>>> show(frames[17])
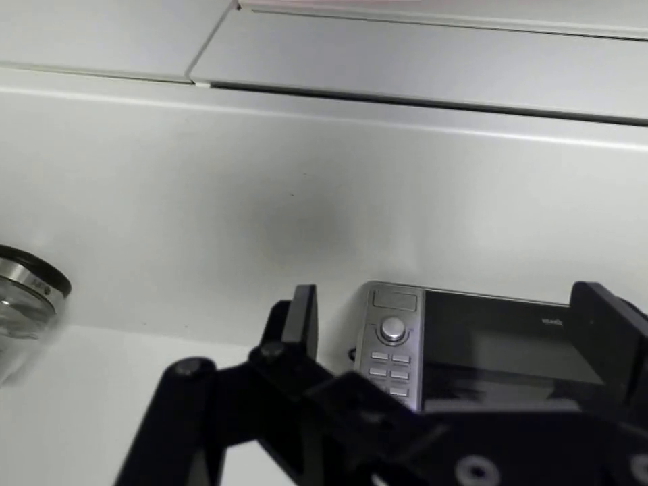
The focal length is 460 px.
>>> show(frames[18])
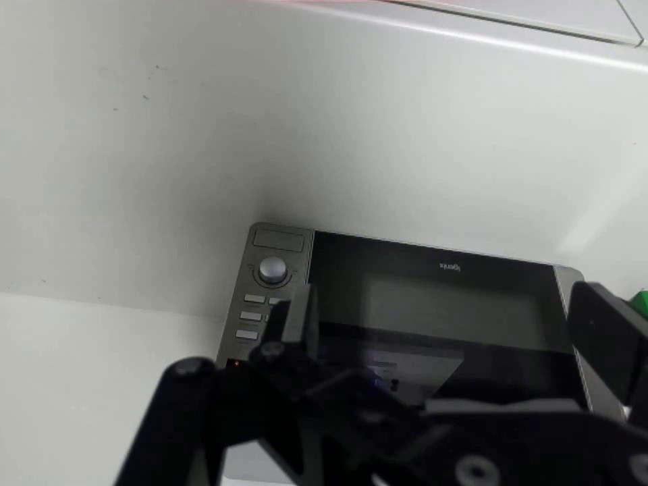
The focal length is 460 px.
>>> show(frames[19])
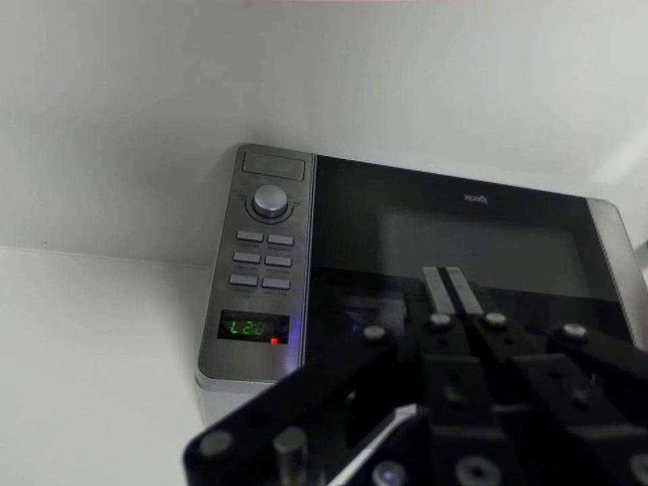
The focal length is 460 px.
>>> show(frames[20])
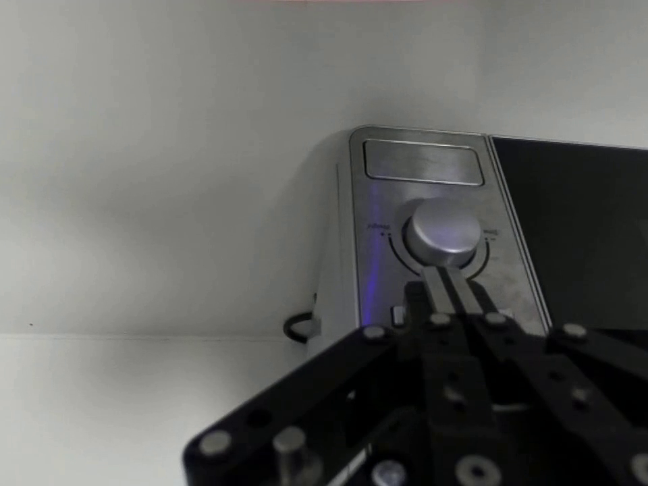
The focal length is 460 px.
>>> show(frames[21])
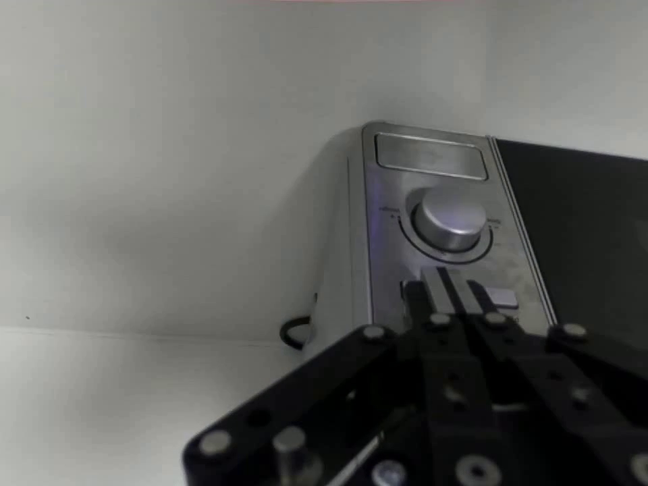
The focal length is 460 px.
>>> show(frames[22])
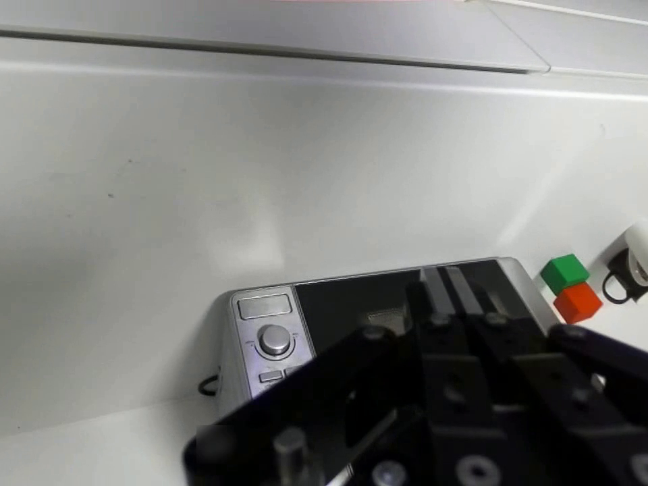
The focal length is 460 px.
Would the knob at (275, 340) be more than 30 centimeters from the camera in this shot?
Yes
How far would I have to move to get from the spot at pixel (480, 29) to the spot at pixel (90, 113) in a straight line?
~44.6 centimeters
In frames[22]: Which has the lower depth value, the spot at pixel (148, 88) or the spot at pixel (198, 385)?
The spot at pixel (148, 88)
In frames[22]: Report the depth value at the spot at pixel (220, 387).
~67.9 centimeters
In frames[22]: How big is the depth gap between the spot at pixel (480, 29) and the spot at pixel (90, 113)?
~20.8 centimeters
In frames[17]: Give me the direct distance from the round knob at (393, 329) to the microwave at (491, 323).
~13.8 centimeters
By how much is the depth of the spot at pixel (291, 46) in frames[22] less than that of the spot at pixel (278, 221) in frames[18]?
18.3 centimeters
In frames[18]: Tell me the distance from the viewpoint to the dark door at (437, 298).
~54.4 centimeters
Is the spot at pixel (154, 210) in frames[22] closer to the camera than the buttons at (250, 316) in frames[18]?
Yes
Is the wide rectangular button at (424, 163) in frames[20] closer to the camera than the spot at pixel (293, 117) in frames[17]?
Yes
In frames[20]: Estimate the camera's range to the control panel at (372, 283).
~18.4 centimeters
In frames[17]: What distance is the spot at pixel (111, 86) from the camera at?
~51.7 centimeters
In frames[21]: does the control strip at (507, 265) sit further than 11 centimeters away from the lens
Yes
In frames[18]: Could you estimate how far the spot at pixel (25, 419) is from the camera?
~70.5 centimeters
